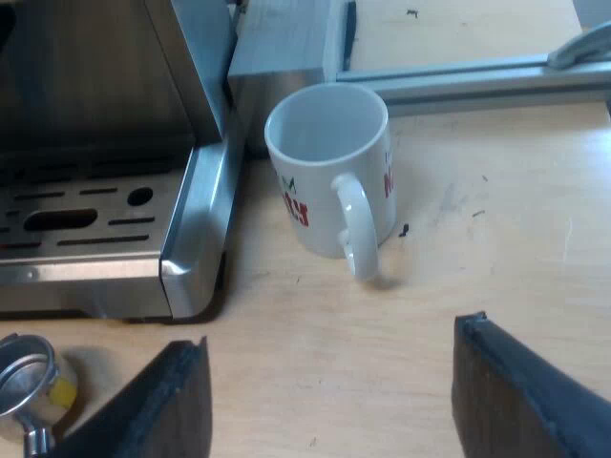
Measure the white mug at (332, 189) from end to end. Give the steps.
Real size: about 12.1 cm
Opposite edges: (322, 84), (339, 257)
Size in the image = sqrt((339 - 322)^2 + (257 - 84)^2) = 174 px
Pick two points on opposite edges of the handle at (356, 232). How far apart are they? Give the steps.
Real size: about 6.9 cm
Opposite edges: (349, 174), (362, 280)
Size in the image = sqrt((362 - 349)^2 + (280 - 174)^2) = 107 px
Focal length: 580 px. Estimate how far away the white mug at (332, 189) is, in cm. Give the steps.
Depth = focal length * real size / size in the image = 580 * 12.1 / 174 = 40.3 cm
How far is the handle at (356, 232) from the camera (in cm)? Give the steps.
Depth = focal length * real size / size in the image = 580 * 6.9 / 107 = 37.4 cm
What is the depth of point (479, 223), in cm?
42.6
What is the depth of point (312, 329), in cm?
38.9
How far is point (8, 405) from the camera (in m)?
0.367
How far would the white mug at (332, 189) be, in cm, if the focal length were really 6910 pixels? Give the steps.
Depth = focal length * real size / size in the image = 6910 * 12.1 / 174 = 480.5 cm
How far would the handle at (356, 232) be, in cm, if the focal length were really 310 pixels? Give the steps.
Depth = focal length * real size / size in the image = 310 * 6.9 / 107 = 20.0 cm
